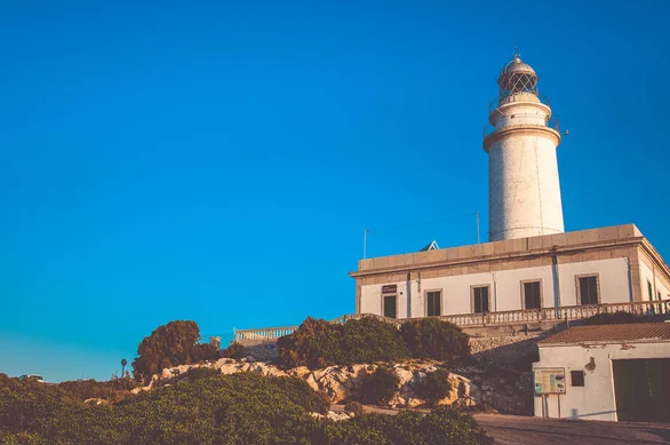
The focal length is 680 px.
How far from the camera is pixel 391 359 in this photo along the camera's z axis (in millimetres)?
24105

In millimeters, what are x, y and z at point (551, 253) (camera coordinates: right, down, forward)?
(8646, 1233, 27296)

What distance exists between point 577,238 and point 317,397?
14.1 meters

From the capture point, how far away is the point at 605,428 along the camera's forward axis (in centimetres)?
1550

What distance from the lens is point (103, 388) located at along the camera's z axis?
24698 millimetres

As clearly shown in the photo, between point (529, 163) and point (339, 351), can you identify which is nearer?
point (339, 351)

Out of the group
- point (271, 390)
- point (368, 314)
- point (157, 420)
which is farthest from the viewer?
point (368, 314)

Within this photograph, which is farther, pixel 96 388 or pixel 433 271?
pixel 433 271

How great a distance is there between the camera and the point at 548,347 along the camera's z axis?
19.3 m

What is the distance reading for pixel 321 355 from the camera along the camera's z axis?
2475cm

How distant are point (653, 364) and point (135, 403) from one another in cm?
1331

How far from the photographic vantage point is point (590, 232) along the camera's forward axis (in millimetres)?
26749

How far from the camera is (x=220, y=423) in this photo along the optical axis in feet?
43.9

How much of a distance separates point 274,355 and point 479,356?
29.2ft

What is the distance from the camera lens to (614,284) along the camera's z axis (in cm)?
2567

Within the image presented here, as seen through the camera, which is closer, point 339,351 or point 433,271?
point 339,351

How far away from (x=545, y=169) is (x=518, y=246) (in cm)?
555

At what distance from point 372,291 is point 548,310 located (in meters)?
9.27

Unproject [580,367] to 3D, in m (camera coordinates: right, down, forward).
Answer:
(6.67, 3.95, 18.59)

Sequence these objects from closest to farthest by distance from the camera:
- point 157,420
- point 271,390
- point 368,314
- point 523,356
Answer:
point 157,420 < point 271,390 < point 523,356 < point 368,314

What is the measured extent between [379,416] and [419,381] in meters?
9.00

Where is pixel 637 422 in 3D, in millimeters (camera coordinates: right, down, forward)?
(7584, 5019, 17152)

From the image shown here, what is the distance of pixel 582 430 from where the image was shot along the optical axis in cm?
1497
